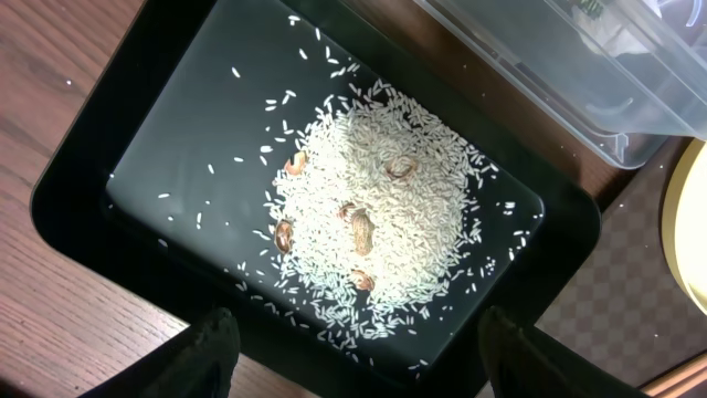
Depth of the point at 669,66 from the viewer in centimetres? Return JSON. -> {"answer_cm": 14.7}
How far does the point at 118,176 lie from the point of view of this shot in centimetres? Return JSON. -> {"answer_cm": 21.6}
Kindly provide the distance between the point at 197,345 and the point at 32,163. (Unit: centimetres) Return JSON. -> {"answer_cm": 22.2}
How far back from the lens is the point at 32,163 in centimetres? Return JSON. -> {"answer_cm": 21.4}
